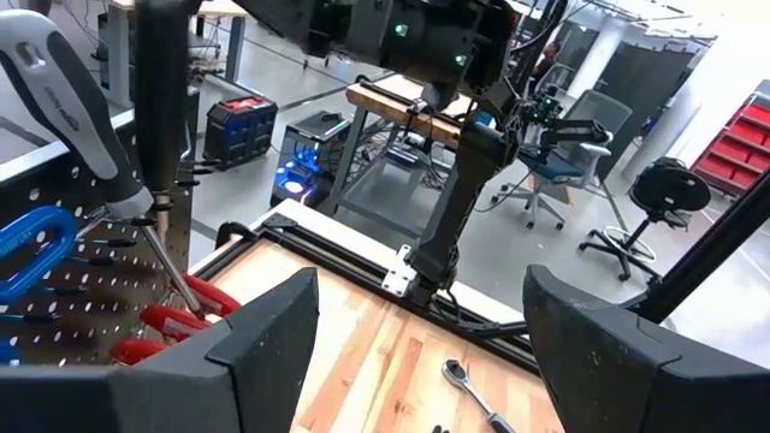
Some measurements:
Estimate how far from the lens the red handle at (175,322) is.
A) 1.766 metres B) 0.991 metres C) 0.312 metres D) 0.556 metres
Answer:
C) 0.312 metres
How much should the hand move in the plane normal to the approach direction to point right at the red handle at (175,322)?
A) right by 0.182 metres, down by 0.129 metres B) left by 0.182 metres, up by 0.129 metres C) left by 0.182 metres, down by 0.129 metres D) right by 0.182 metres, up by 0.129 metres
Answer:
C) left by 0.182 metres, down by 0.129 metres
